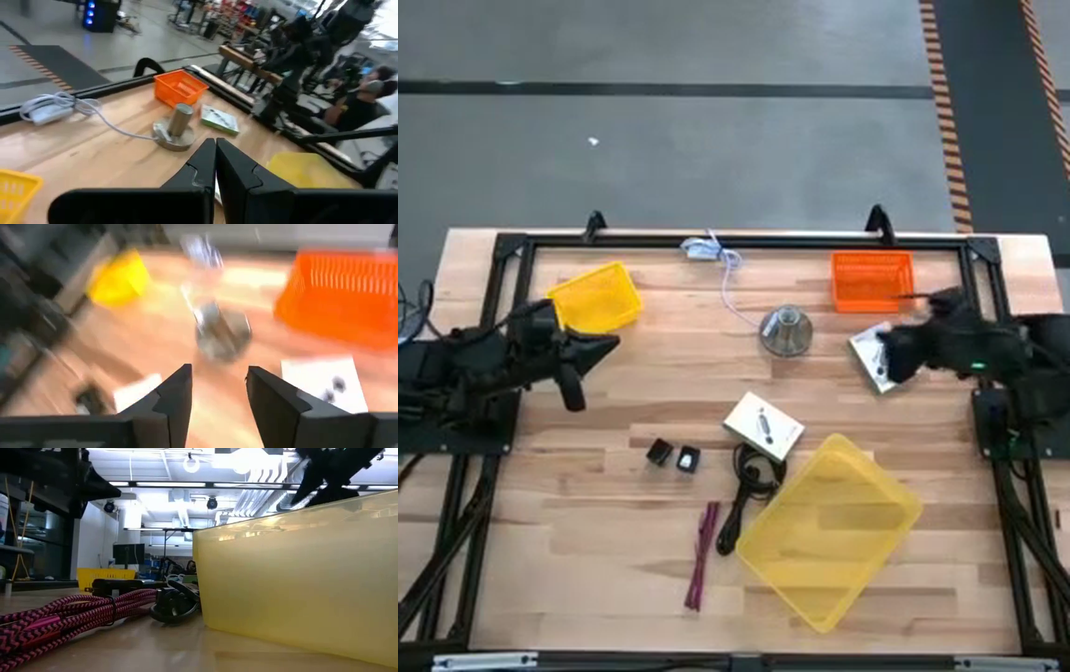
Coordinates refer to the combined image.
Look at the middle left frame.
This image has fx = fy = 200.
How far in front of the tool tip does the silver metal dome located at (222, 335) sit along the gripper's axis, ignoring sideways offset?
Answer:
approximately 22.9 centimetres
